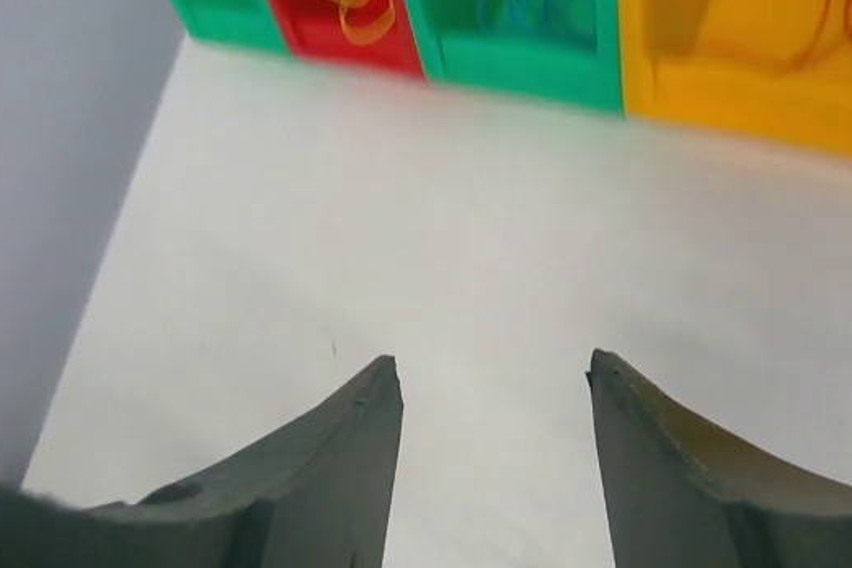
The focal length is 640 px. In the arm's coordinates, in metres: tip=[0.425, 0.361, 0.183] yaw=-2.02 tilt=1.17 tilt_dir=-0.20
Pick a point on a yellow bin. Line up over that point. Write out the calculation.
Yellow bin: at (798, 17)
Going straight down, the gripper lands at: (681, 398)
Offset right in the picture ≈ 0.067 m
Offset up in the picture ≈ 0.163 m
Picture right, in the arm's axes = (cos(yaw), sin(yaw)) = (cos(-2.02), sin(-2.02)) = (-0.434, -0.901)
Picture up, in the arm's axes = (-sin(yaw), cos(yaw)) = (0.901, -0.434)
Move = offset right × picture right + offset up × picture up = 0.067 × (-0.434, -0.901) + 0.163 × (0.901, -0.434) = (0.118, -0.131) m
Target = tip + move = (0.425, 0.361) + (0.118, -0.131) = (0.543, 0.230) m
Distance to move = √(0.118² + (-0.131)²) = 0.176 m
Lined up before the move (within 0.02 m)? 0.176 ≥ 0.02, so no
